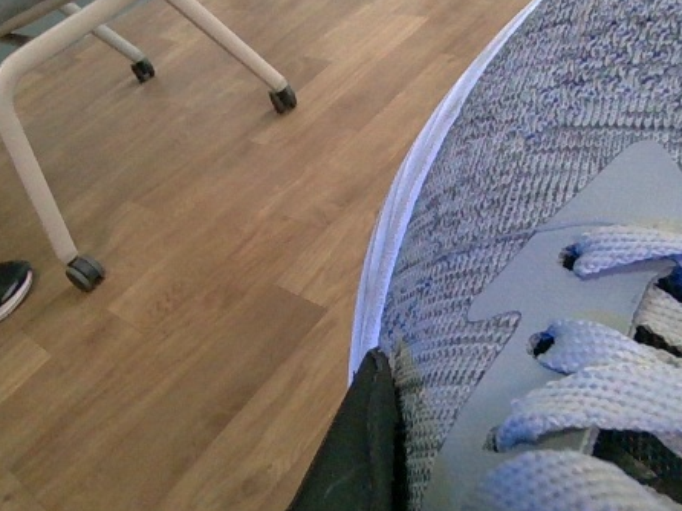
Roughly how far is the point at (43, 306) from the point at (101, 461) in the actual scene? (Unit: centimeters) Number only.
36.1
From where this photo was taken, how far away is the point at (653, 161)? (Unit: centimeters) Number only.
8.9
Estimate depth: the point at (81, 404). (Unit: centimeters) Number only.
84.3
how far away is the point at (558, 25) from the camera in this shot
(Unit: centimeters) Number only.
12.0
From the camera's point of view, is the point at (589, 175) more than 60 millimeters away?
Yes
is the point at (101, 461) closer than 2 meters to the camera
Yes
